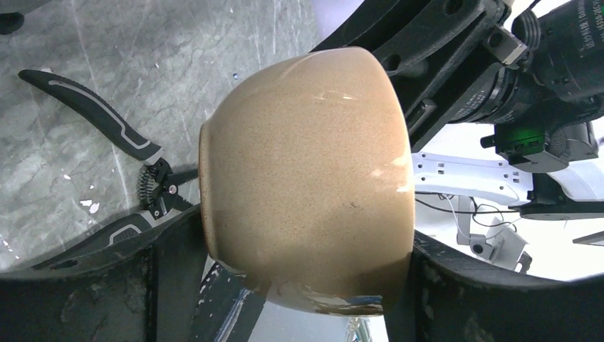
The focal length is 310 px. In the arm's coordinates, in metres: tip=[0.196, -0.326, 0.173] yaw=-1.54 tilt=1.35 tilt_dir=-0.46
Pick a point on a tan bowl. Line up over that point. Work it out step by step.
Tan bowl: pixel (307, 177)
Where the gripper would land: (91, 209)
Error right in the image ≈ -0.054 m (as if seen from straight overhead; perspective puts the point's pixel right of the landing spot)
Error up in the image ≈ 0.008 m
Image right, in the arm's axes = (cos(yaw), sin(yaw)) = (cos(-1.54), sin(-1.54)) = (0.031, -1.000)
Image up, in the arm's axes = (-sin(yaw), cos(yaw)) = (1.000, 0.031)
Move = error right * image right + error up * image up = -0.054 * (0.031, -1.000) + 0.008 * (1.000, 0.031) = (0.006, 0.054) m
Target = tip + move = (0.196, -0.326) + (0.006, 0.054) = (0.202, -0.272) m
Distance to move = sqrt(0.006^2 + 0.054^2) = 0.054 m
Lined up before the move (within 0.02 m)? 0.054 >= 0.02, so no
